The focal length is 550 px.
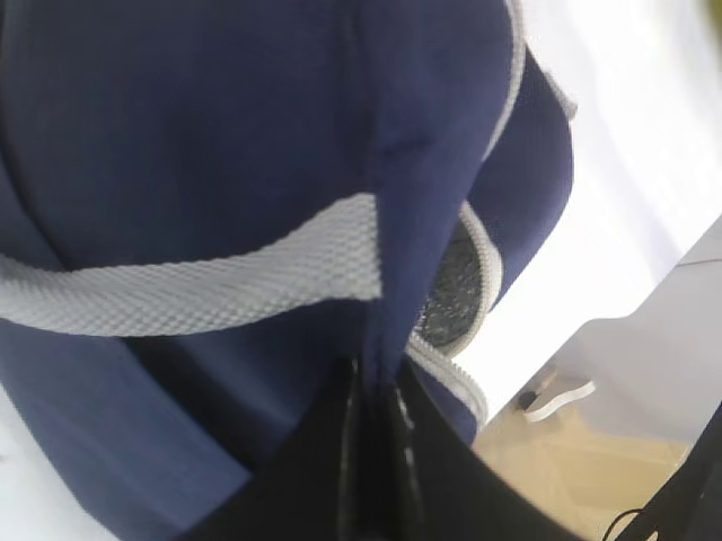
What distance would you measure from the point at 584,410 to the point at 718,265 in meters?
0.61

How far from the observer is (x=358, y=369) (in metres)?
0.11

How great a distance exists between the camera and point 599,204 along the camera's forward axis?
43.3 cm

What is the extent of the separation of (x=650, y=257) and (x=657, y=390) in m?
0.81

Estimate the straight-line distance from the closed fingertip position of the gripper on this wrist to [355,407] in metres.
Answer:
0.03

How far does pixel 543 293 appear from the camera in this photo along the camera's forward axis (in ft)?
1.26

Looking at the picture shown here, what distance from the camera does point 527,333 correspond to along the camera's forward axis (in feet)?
1.22

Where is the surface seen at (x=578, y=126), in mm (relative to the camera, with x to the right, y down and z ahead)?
(168, -98, 433)

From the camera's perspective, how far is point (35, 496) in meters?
0.22

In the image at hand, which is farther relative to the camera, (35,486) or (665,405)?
(665,405)

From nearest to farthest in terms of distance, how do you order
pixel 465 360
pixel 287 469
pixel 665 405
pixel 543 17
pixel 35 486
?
pixel 287 469 → pixel 35 486 → pixel 465 360 → pixel 543 17 → pixel 665 405

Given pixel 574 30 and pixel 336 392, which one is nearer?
pixel 336 392

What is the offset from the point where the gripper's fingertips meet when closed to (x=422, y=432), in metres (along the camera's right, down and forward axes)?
(0.007, -0.004, -0.034)

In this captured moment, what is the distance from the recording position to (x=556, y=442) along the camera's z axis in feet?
4.52

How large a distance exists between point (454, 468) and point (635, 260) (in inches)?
16.73

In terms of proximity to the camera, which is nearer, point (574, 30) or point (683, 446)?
point (574, 30)

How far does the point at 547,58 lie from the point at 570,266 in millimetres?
160

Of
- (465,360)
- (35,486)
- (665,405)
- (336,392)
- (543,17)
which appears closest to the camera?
(336,392)

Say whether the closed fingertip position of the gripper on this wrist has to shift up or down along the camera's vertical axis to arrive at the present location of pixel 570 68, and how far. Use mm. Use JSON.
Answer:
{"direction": "up", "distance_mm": 177}

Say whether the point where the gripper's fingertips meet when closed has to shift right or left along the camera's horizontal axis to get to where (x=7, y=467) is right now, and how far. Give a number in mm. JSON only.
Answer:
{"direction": "left", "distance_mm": 141}

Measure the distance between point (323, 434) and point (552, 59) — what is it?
1.361 ft

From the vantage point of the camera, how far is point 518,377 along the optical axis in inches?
14.26

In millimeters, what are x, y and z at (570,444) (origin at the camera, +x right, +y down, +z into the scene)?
(522, 479, 1399)

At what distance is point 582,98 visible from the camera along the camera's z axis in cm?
44.1

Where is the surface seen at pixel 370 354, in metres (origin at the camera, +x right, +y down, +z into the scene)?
(0.002, 0.019, 0.105)

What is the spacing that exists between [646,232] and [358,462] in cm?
44.2

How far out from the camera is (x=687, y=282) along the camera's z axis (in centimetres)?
93.8
